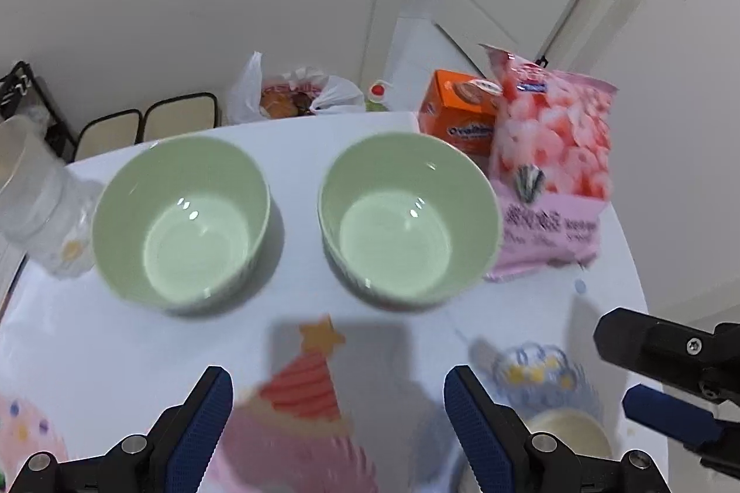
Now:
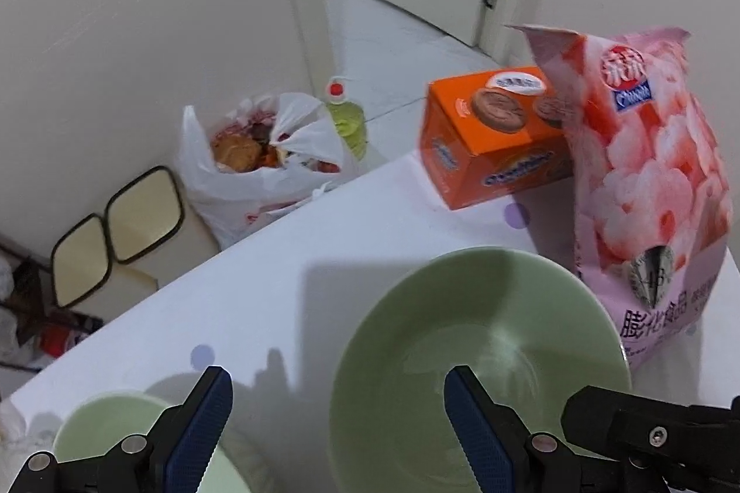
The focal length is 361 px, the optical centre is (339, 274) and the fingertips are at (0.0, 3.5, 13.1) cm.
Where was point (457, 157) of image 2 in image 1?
[436, 108]
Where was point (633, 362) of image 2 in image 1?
[512, 244]
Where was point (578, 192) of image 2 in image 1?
[494, 135]
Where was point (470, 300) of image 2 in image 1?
[404, 173]
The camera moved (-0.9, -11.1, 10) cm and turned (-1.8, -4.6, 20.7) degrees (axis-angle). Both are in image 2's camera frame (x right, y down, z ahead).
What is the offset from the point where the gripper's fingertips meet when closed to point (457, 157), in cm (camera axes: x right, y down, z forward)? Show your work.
Same point in image 1: (436, 108)
Lens distortion: too large to triangulate
Depth by eye ≈ 15.2 cm
Right of the camera ≈ 5.3 cm
Down from the camera ≈ -5.3 cm
Offset = (right, down, depth) − fingertips = (5.3, -5.3, 15.2) − (0.0, 3.5, 13.1) = (5.3, -8.8, 2.1) cm
If I closed now, would that point be between the fingertips? no
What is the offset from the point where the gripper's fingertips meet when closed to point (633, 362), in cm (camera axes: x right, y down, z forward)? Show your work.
Same point in image 1: (512, 244)
Lens distortion: too large to triangulate
Depth by eye ≈ 12.1 cm
Right of the camera ≈ 13.5 cm
Down from the camera ≈ 4.0 cm
Offset = (right, down, depth) − fingertips = (13.5, 4.0, 12.1) − (0.0, 3.5, 13.1) = (13.5, 0.5, -1.0) cm
If I closed now, would that point be between the fingertips? no
